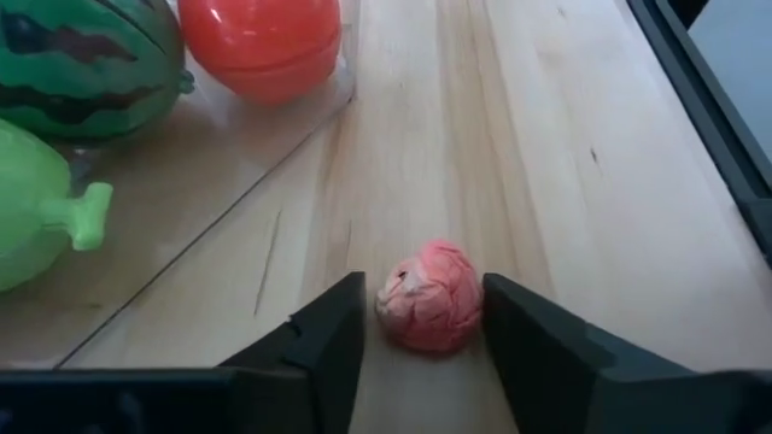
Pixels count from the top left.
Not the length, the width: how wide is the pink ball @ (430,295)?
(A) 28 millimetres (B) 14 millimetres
A
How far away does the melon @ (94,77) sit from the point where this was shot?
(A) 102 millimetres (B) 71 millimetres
A
